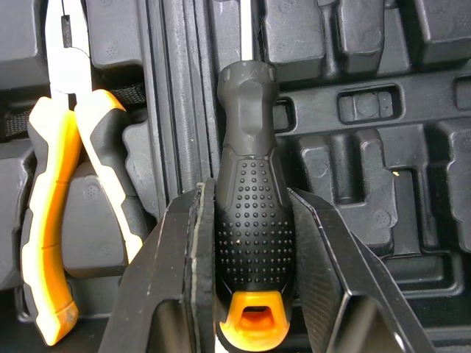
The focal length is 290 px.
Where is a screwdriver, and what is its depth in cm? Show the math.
Position in the image: (254, 227)
Endpoints: (218, 175), (282, 175)
Span in the image = 282 - 218 = 64 px
True span ≈ 1.8 cm
Depth = focal length × true span / span in the image = 290 × 1.8 / 64 = 8.2 cm
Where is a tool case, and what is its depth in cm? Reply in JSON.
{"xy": [372, 113], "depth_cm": 11.4}
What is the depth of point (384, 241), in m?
0.106
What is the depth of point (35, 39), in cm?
10.9
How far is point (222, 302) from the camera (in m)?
0.077
